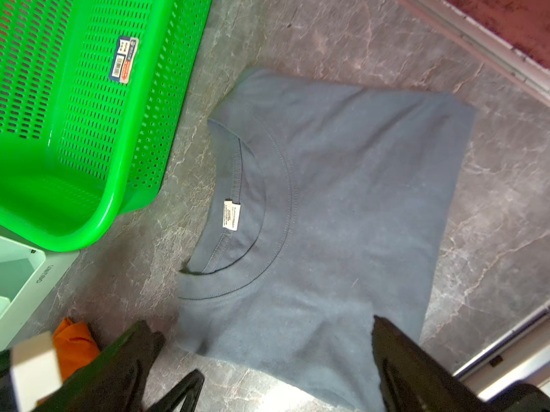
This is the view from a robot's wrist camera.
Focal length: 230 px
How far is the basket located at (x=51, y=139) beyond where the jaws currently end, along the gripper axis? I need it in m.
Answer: About 0.271 m
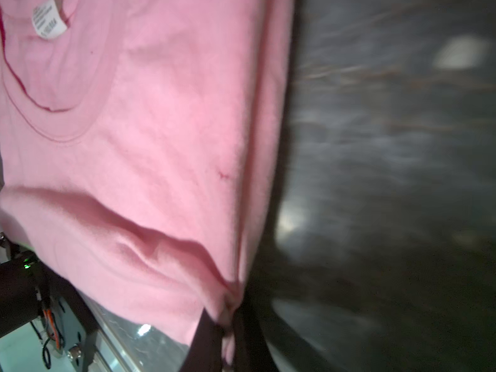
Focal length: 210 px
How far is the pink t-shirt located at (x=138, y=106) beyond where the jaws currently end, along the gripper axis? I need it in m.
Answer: About 0.029 m
